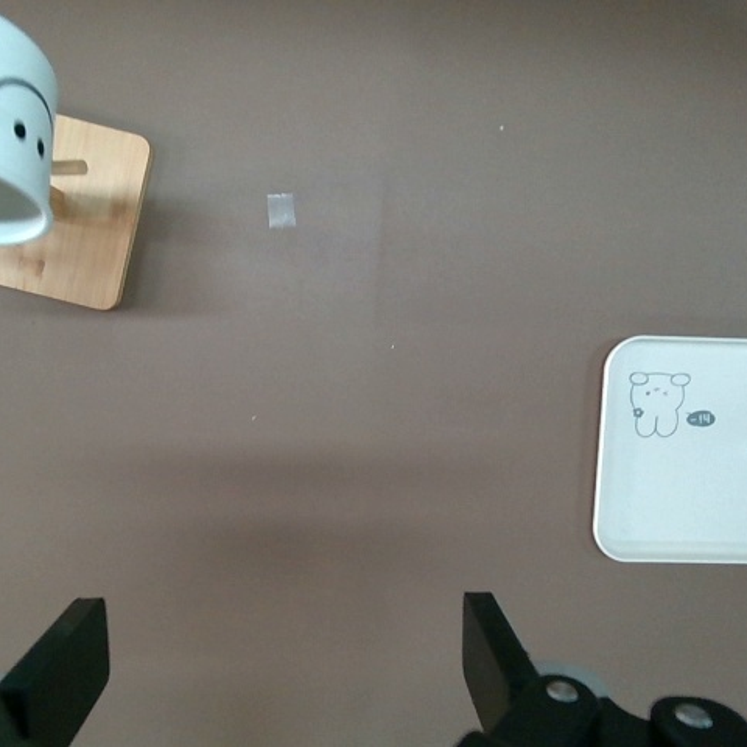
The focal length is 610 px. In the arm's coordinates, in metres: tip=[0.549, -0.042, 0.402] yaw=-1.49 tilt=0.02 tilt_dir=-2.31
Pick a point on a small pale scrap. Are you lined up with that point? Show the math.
Small pale scrap: pixel (279, 203)
Where the gripper would land: (310, 403)
Gap right in the picture: about -0.024 m
Gap up in the picture: about 0.185 m
Picture right, in the arm's axes = (cos(yaw), sin(yaw)) = (cos(-1.49), sin(-1.49)) = (0.081, -0.997)
Picture up, in the arm's axes = (-sin(yaw), cos(yaw)) = (0.997, 0.081)
Move = gap right * picture right + gap up * picture up = -0.024 * (0.081, -0.997) + 0.185 * (0.997, 0.081) = (0.183, 0.039) m
Goal = tip + move = (0.549, -0.042) + (0.183, 0.039) = (0.732, -0.003) m
Distance to move = sqrt(0.183^2 + 0.039^2) = 0.187 m
Lined up (within 0.02 m)? 0.187 >= 0.02, so no
